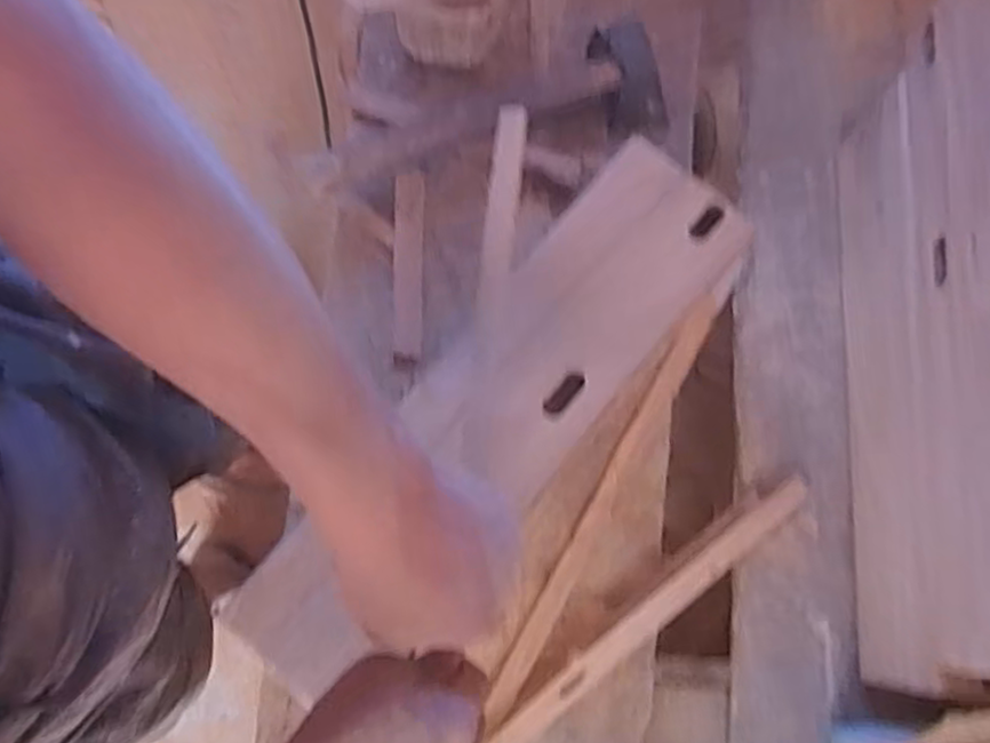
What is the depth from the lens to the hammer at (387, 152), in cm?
72.7
